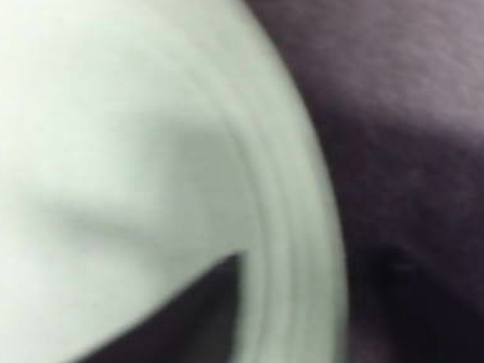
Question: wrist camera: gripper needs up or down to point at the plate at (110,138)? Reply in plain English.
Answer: I'd say up.

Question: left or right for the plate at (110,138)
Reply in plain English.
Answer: Left!

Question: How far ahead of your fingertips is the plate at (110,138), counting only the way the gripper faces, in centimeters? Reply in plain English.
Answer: Around 3 centimetres forward.

